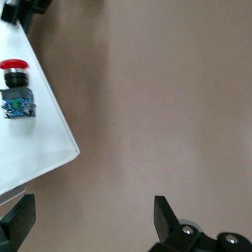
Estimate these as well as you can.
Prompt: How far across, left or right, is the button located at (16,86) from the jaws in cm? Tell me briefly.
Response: 12 cm left or so.

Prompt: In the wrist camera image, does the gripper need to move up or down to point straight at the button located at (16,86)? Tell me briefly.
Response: Direction: up.

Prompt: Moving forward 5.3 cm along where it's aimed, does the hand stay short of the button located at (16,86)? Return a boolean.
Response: true

